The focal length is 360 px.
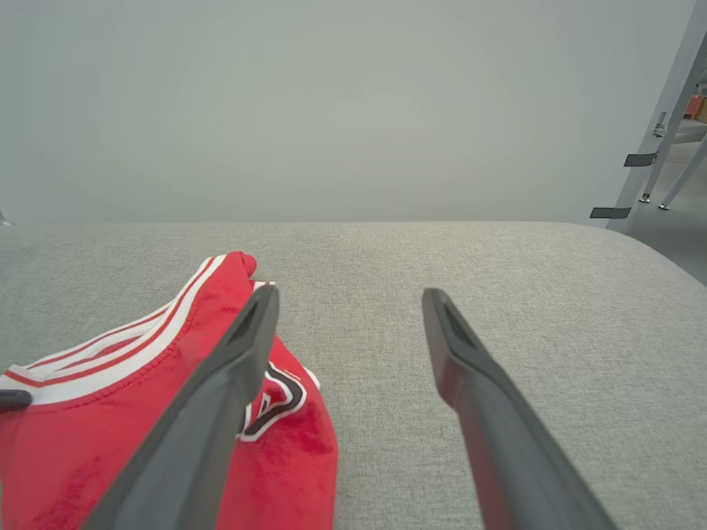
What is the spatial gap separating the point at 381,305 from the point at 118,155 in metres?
0.578

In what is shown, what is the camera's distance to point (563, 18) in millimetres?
478

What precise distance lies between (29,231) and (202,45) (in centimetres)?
34.2

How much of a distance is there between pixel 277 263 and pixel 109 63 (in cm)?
46.8

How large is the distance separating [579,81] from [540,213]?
21.2 cm

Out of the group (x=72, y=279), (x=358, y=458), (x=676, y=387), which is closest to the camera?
(x=358, y=458)

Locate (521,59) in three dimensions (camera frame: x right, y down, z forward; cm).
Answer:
(23.6, -28.8, 50.8)

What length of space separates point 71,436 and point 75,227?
0.335m

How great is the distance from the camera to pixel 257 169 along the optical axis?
608 mm

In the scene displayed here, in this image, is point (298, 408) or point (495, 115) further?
point (495, 115)

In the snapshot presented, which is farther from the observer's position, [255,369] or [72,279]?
[72,279]

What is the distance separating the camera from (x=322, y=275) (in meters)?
0.316

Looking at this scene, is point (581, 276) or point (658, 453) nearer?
point (658, 453)

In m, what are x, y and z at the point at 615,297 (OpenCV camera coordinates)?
(0.220, 0.027, 0.307)

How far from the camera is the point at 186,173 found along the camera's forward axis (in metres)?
0.617

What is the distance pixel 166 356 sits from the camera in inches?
8.38

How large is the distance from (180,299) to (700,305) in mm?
422

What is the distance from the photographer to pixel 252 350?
83 mm

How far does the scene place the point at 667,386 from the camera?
230mm

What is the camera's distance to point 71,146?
59.3 centimetres

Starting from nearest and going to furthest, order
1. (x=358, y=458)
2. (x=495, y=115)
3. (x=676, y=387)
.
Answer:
(x=358, y=458) → (x=676, y=387) → (x=495, y=115)

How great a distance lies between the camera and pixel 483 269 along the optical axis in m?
0.335

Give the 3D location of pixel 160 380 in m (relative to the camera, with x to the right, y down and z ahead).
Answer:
(-0.111, 0.067, 0.201)
